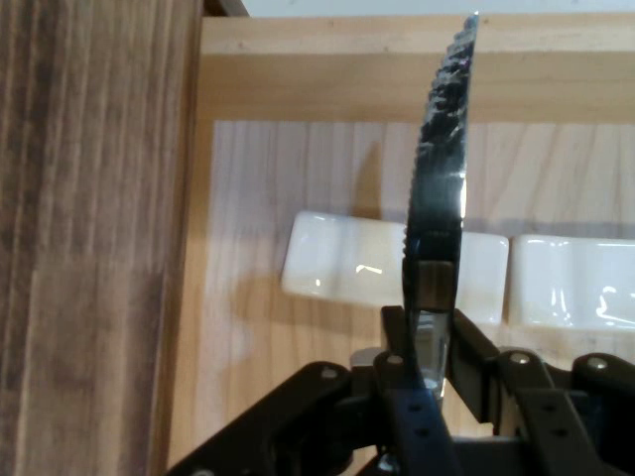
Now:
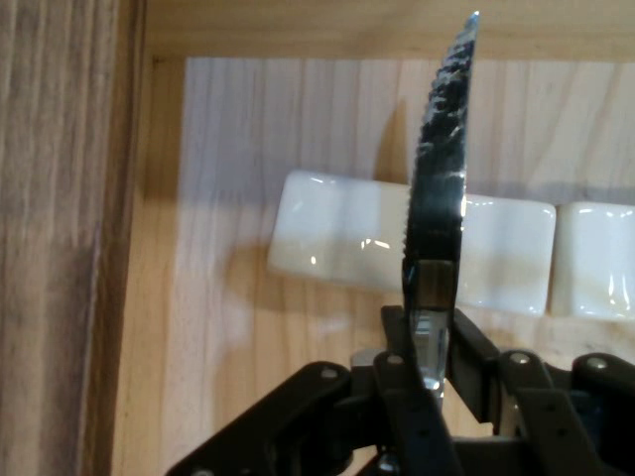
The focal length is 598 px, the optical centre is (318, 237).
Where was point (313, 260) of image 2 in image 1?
[317, 282]
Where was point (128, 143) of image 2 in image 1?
[185, 198]
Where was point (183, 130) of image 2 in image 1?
[211, 178]
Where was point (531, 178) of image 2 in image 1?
[490, 215]
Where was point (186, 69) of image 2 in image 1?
[213, 130]
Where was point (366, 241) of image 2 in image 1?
[360, 267]
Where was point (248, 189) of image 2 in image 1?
[264, 226]
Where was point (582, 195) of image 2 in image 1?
[531, 229]
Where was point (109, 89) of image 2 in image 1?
[173, 161]
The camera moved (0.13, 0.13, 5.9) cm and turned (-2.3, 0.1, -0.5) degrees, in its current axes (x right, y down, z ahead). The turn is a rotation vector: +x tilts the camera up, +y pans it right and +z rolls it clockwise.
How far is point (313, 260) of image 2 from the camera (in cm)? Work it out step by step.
In image 1: (317, 282)
Lens distortion: small
Without the rotation = (317, 282) rotated by (2.3, -0.1, 0.5) degrees = (316, 258)
Shift in x = 316 - 313 = 3 px, too small to triangulate
Depth ≈ 23.1 cm
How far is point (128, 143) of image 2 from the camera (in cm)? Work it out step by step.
In image 1: (185, 198)
Lens distortion: small
Without the rotation = (185, 198) rotated by (2.3, -0.1, 0.5) degrees = (184, 173)
Shift in x = 184 - 128 = 56 px
Pixels from centre = 184 - 318 = -134 px
Depth = (focal length · move right - pixels from centre · move ahead) / shift = (598 · 0.13 - (-134) · 5.9) / 56 = (77.74 - (-790.6)) / 56 = 868.34 / 56 = 15.5 cm
